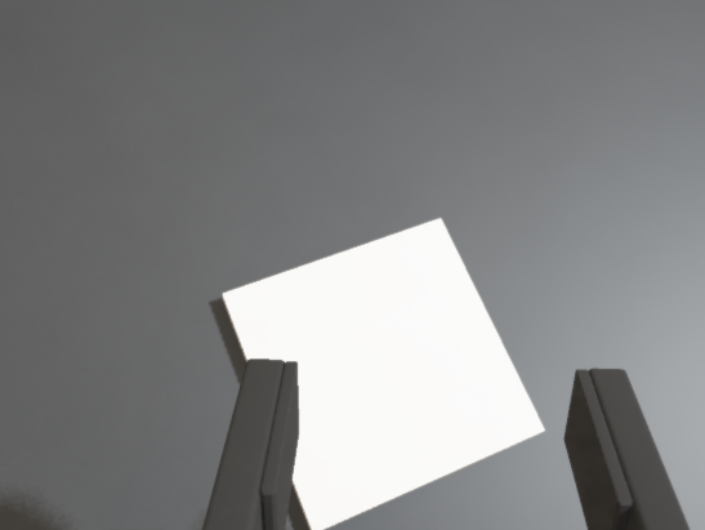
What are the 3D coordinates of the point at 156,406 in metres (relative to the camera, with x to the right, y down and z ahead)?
(-0.049, 0.036, 0.209)

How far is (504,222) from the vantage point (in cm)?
23.9

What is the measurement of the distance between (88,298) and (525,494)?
0.409 ft

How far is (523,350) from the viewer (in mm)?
225

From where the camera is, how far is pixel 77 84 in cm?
24.1

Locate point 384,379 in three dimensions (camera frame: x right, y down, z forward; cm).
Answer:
(0.8, 3.0, 21.3)

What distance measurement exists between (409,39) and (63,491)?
6.52 inches

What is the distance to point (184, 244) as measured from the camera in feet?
0.742

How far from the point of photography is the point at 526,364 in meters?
0.224

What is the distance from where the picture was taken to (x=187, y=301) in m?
0.220

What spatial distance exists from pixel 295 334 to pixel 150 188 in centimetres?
6.0

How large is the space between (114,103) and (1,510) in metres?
0.114

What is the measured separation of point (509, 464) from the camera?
21.3cm

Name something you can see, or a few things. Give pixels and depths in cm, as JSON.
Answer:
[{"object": "tile", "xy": [384, 370], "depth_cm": 21.4}]

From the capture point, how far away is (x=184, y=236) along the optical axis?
227 millimetres
